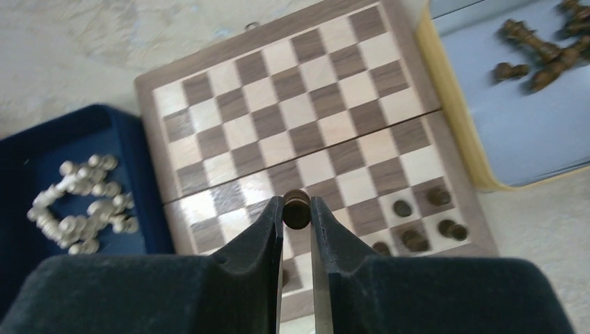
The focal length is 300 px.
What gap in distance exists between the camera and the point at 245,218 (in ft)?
0.967

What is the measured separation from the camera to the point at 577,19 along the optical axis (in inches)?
10.79

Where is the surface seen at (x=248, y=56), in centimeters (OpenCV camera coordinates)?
(-5.4, -11.9, 30.9)

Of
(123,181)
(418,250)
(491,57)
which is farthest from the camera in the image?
(123,181)

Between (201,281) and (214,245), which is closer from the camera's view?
(201,281)

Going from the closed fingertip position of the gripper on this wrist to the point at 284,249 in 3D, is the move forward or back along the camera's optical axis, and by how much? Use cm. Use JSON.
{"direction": "forward", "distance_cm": 13.7}

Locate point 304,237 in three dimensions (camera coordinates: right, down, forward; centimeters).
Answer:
(0.3, 6.2, 28.5)

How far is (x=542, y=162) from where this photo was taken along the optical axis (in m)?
0.280

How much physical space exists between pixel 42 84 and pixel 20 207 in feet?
0.503

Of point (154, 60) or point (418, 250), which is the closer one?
point (418, 250)

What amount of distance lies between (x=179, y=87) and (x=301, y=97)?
0.132 meters

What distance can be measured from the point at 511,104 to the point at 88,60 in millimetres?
477

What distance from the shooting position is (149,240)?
279mm

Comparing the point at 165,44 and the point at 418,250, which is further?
the point at 165,44

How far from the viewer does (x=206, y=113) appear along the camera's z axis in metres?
0.310

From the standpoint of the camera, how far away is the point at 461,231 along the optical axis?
0.777 ft

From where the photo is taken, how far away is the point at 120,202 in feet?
1.037

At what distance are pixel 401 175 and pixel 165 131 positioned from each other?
24.0 centimetres

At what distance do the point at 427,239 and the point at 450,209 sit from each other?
3.3 centimetres

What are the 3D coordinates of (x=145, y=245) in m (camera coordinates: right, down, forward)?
(-0.142, 0.067, 0.273)

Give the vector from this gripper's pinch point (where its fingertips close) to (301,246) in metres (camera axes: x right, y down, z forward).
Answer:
(0.002, 0.055, 0.135)

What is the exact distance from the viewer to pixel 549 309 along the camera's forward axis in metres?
0.031

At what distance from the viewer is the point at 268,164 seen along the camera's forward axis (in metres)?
0.295

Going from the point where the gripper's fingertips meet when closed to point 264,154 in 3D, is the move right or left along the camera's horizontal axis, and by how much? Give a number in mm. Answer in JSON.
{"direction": "left", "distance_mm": 34}

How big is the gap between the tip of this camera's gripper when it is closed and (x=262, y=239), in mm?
61

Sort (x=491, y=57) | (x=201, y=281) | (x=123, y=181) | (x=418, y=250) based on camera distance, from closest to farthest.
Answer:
(x=201, y=281), (x=418, y=250), (x=491, y=57), (x=123, y=181)

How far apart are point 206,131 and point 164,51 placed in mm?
126
